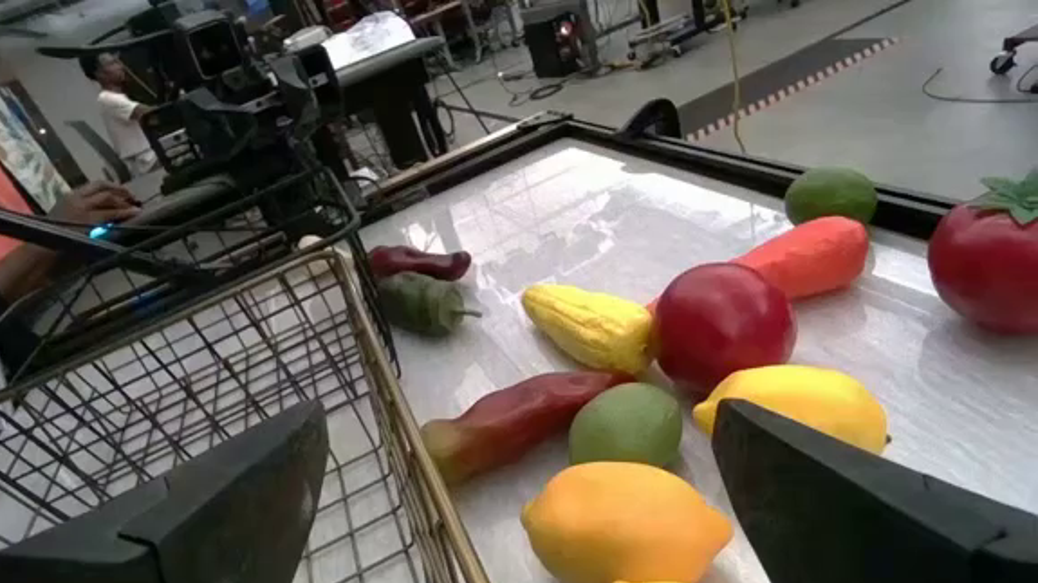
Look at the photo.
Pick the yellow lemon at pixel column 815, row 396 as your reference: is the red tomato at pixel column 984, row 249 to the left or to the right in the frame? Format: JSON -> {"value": "right"}
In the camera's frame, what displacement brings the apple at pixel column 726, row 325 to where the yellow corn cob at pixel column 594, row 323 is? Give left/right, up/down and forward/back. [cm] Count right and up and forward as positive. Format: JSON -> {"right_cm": -5.3, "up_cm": 0.1, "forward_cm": 5.4}
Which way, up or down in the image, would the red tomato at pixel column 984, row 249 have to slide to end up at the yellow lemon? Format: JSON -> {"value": "down"}
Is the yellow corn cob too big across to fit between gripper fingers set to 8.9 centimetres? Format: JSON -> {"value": false}
